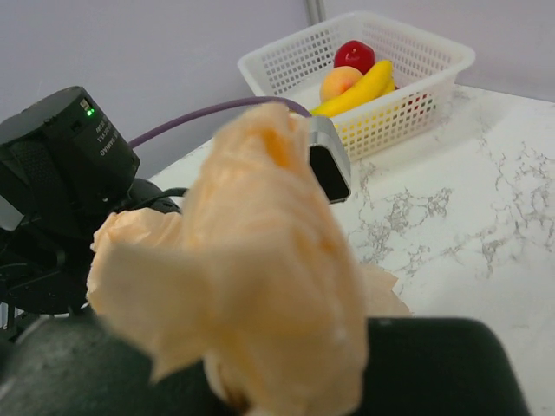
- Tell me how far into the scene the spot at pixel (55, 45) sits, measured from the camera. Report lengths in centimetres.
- It's 52.8 cm away.
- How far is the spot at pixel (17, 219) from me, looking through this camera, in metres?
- 0.197 m, roughly.
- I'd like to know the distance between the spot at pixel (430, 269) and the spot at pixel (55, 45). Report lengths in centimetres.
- Somewhere around 62.6 cm.
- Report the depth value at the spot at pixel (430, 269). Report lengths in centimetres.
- Depth: 34.6 cm.
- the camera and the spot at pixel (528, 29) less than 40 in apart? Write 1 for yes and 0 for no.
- 1
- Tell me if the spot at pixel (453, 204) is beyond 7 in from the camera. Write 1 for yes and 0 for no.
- 1
